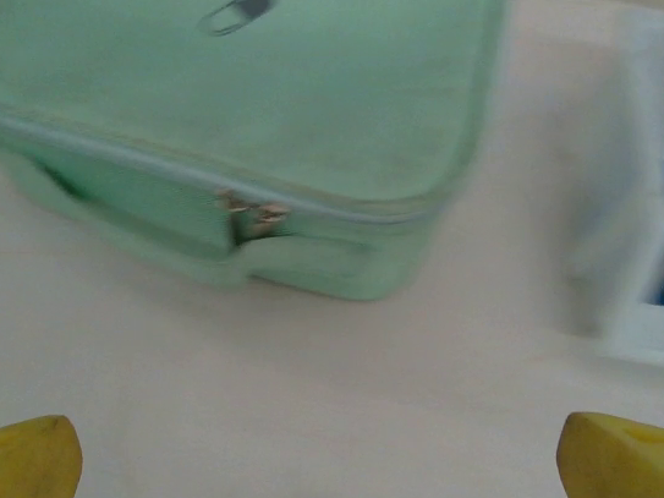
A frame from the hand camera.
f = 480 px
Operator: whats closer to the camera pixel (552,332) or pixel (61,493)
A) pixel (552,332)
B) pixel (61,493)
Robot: B)
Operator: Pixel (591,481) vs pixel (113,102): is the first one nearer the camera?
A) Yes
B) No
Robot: A)
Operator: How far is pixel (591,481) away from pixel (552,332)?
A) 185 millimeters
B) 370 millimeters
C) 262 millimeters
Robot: A)
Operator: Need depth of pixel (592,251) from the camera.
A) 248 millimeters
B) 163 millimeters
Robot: A)
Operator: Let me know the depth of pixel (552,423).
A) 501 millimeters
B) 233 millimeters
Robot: B)
